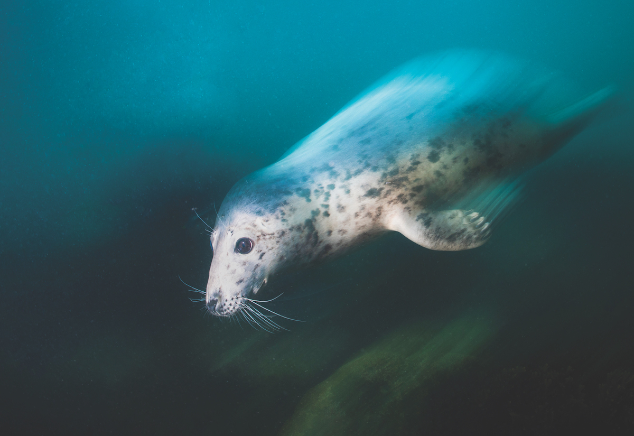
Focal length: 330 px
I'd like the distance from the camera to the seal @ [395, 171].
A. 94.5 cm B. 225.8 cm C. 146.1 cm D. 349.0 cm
A

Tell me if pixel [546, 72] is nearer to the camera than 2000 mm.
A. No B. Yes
B

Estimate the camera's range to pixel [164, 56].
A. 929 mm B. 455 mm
A

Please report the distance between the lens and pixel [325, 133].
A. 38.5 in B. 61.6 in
A

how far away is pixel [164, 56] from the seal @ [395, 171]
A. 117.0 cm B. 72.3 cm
B

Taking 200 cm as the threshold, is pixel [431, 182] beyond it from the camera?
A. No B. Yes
A

